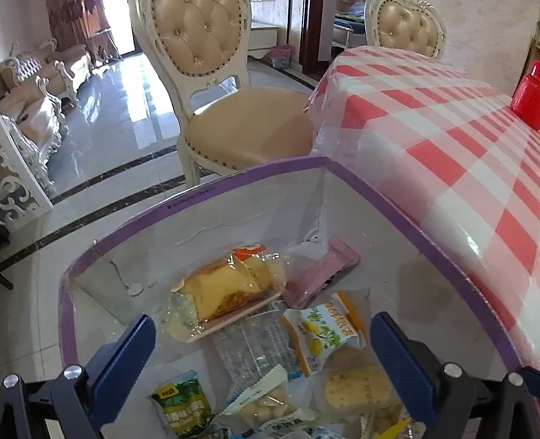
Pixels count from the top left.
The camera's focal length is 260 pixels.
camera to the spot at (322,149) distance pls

Roughly 350 millimeters

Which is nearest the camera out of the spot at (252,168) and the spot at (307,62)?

The spot at (252,168)

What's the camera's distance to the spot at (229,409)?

Roughly 168 millimeters

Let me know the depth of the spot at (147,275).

Roughly 218 millimeters

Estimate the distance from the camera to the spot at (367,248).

Roughly 230 millimeters

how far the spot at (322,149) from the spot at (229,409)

Roughly 326 millimeters

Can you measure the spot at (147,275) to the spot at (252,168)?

Roughly 135 millimeters

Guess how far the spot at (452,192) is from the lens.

Roughly 188 millimeters

